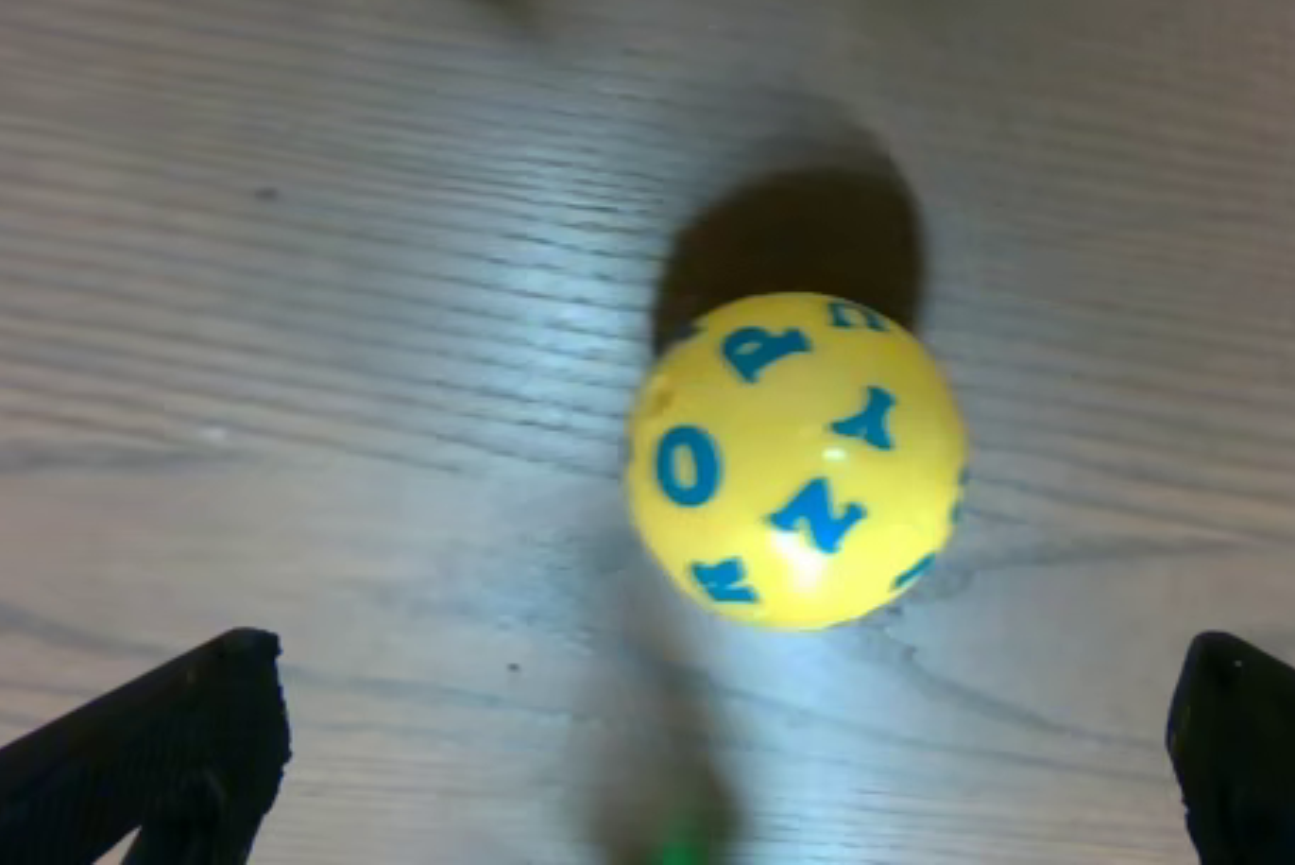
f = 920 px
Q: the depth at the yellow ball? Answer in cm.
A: 15.2cm, roughly.
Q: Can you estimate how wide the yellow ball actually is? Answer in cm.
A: About 6.0cm.
